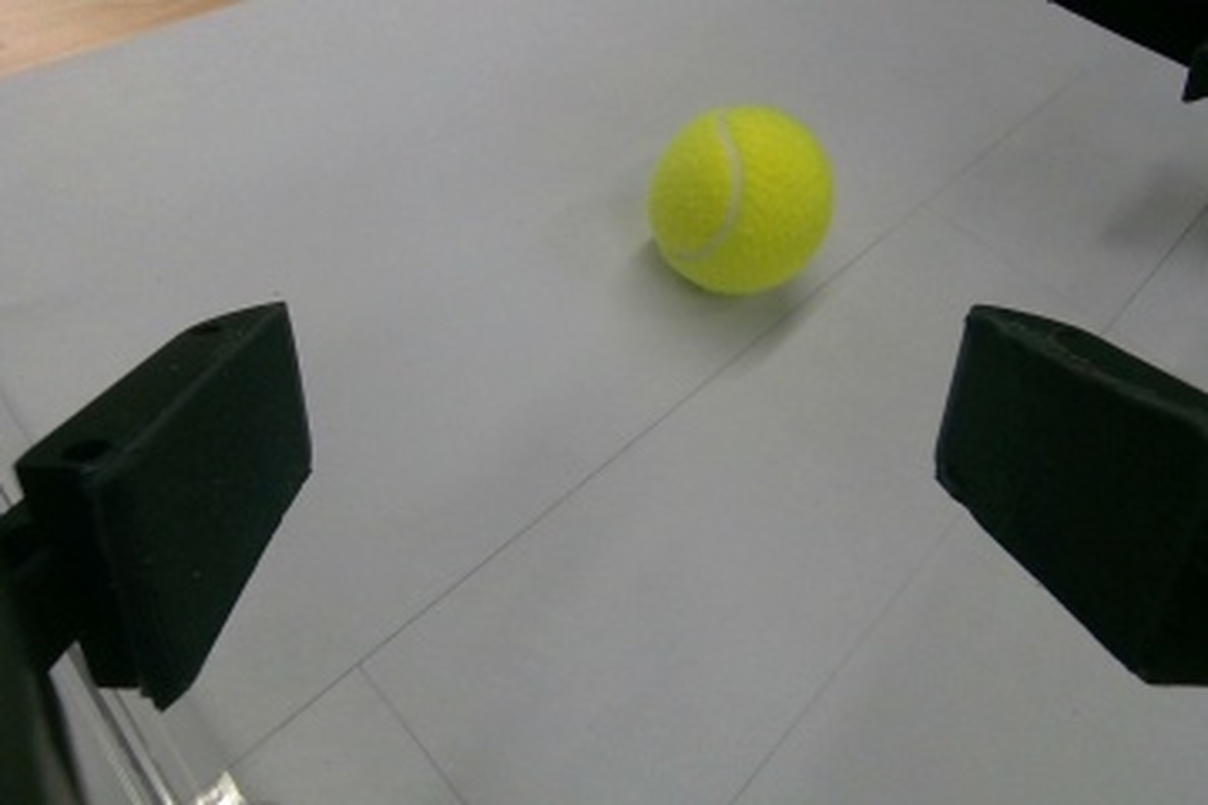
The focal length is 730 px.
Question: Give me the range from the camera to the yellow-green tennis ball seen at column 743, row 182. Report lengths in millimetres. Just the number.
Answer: 237

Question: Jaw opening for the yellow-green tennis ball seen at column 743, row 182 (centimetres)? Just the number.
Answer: 6.3

